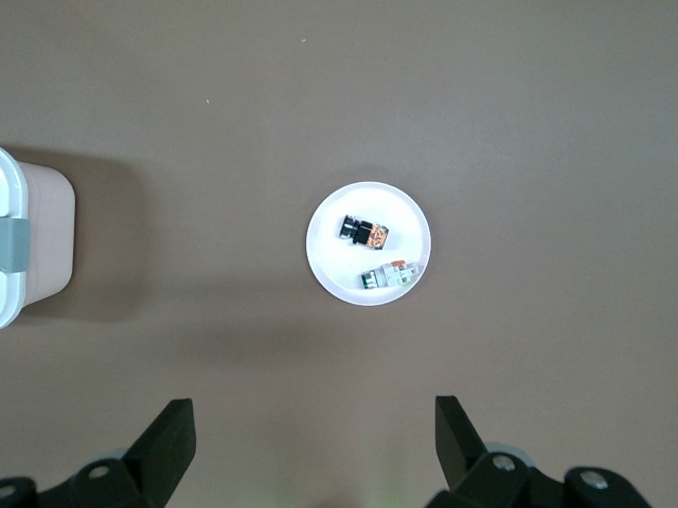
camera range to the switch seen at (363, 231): 24 in
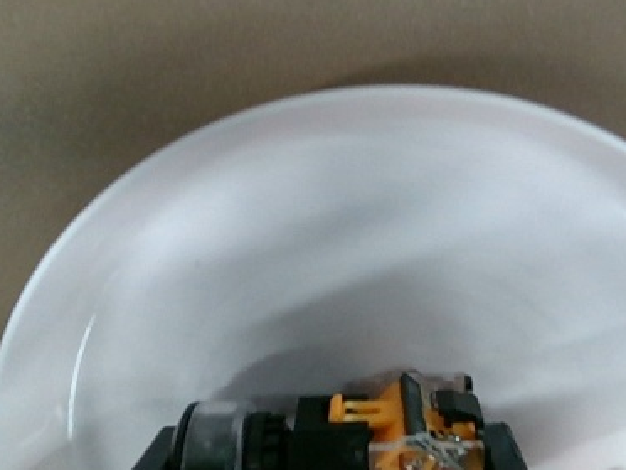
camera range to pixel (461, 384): 6 in
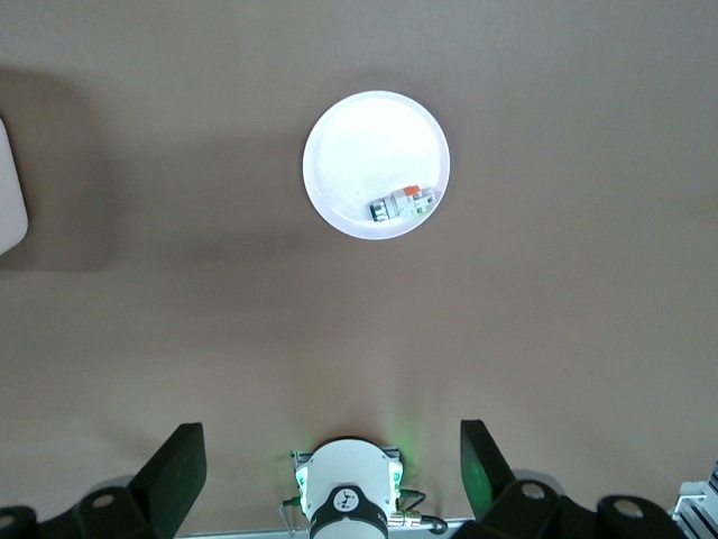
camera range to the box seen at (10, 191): 21 in
